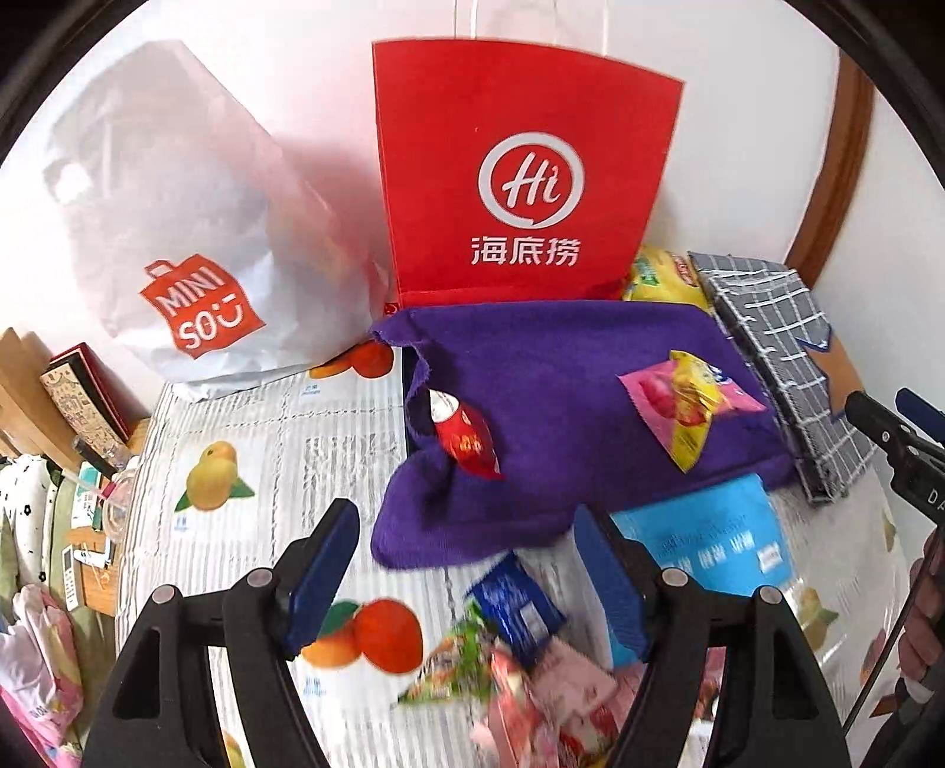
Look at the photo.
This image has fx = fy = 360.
Which is farther out, the purple cloth or the light blue package at (723, 534)? -> The purple cloth.
